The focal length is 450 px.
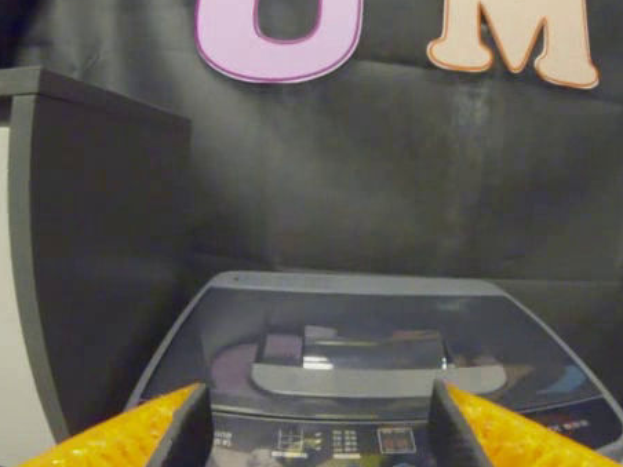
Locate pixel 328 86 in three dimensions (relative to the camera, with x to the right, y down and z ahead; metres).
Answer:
(0.024, -0.251, 0.639)

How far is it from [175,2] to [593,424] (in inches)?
32.55

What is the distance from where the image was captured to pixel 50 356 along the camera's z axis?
213 mm

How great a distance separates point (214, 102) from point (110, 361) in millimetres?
489

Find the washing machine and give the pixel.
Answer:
[382,423]

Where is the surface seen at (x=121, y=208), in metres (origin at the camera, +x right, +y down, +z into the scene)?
(-0.147, -0.021, 0.328)

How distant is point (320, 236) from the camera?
2.275 feet

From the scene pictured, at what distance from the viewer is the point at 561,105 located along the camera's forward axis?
2.106 ft

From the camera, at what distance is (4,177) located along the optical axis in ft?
0.61

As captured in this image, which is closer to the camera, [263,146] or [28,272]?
[28,272]

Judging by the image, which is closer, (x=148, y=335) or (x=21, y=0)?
(x=148, y=335)

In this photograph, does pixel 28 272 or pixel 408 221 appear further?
pixel 408 221

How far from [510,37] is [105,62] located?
660mm

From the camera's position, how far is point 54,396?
21.3 centimetres

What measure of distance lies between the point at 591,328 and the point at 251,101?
2.524ft

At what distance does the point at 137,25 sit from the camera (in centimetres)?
63.5

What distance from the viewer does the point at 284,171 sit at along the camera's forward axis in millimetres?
672

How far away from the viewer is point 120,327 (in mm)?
324
